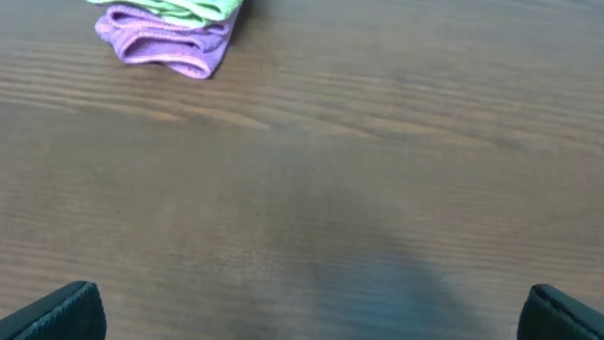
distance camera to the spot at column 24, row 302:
23 centimeters
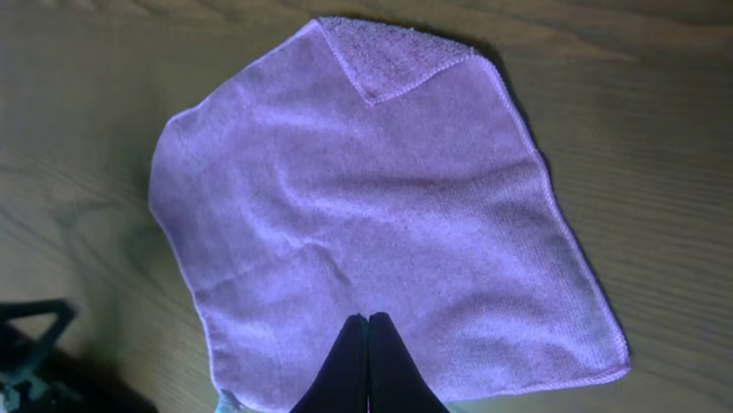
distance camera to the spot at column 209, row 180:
32 centimeters
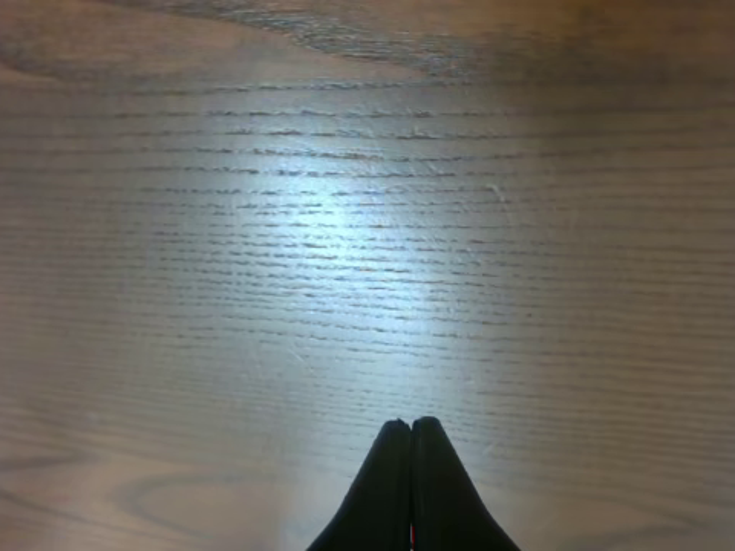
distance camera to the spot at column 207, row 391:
21 centimeters
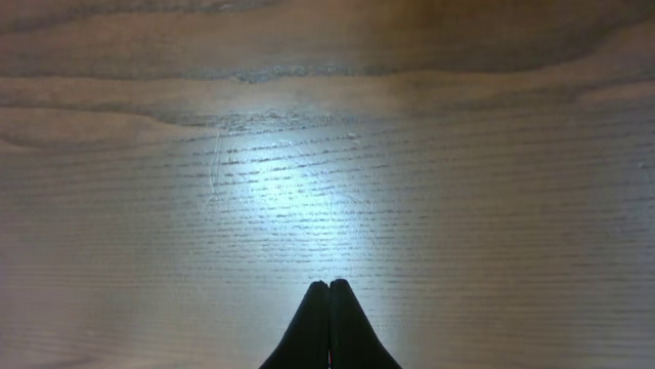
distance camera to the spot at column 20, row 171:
17 centimeters
